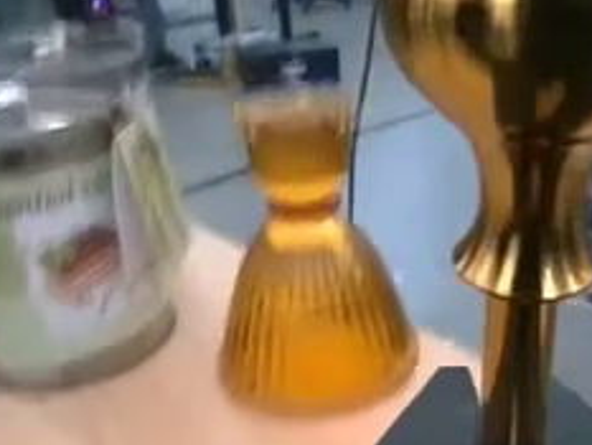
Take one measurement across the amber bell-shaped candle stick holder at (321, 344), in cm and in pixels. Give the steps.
True span ≈ 10.2 cm
Edge pixels: (317, 90), (317, 413)
Apparent span = 413 - 90 = 323 px
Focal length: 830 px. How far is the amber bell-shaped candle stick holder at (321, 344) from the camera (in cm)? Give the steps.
Depth = focal length · true span / apparent span = 830 · 10.2 / 323 = 26.2 cm
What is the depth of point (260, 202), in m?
3.120
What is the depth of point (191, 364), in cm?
29.1
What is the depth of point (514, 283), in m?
0.083
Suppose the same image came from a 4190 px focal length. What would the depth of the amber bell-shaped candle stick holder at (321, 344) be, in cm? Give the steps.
Depth = focal length · true span / apparent span = 4190 · 10.2 / 323 = 132.3 cm
